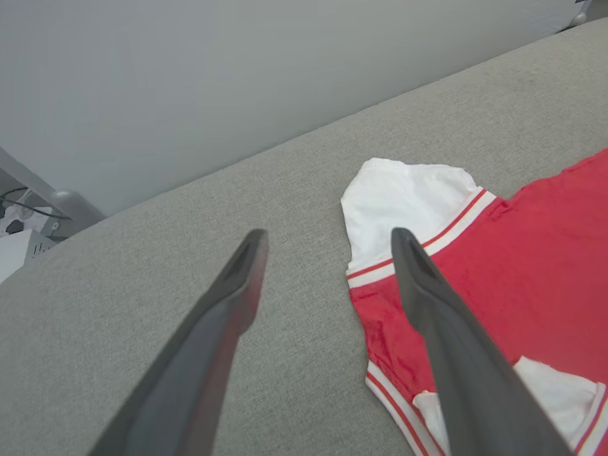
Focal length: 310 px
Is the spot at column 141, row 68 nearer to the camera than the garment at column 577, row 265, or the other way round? the garment at column 577, row 265
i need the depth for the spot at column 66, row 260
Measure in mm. 343mm
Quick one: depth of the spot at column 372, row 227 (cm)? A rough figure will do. 28cm
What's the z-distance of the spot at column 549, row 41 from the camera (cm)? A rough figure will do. 45cm
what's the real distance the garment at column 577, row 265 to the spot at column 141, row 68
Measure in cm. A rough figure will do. 57cm
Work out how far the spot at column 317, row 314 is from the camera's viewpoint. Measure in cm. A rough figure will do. 26cm
